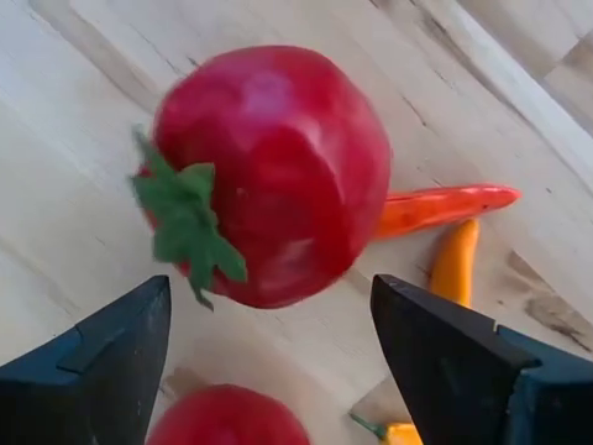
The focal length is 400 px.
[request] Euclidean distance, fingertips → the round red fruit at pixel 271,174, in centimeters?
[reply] The round red fruit at pixel 271,174 sits 4.0 cm from the gripper's fingertips.
